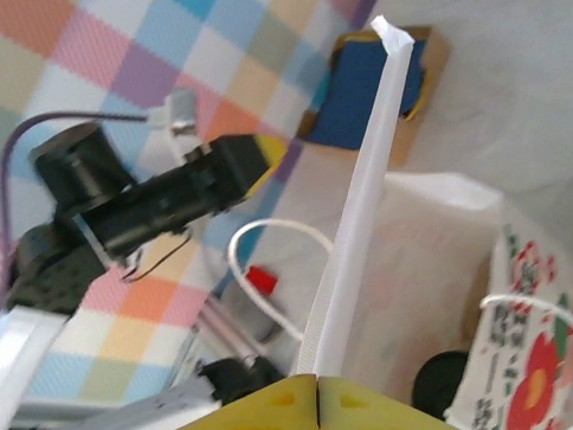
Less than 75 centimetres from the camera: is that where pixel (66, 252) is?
yes
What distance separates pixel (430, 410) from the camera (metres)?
0.417 metres
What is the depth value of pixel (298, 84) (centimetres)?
92.1 centimetres
